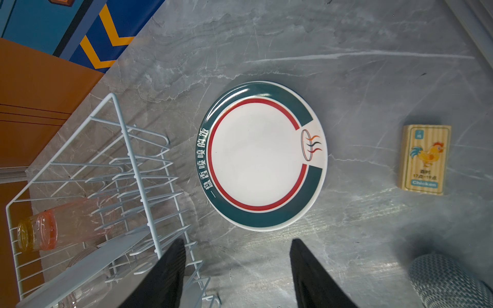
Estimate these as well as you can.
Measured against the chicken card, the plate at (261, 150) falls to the left in the image.
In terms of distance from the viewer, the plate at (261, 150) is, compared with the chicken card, farther.
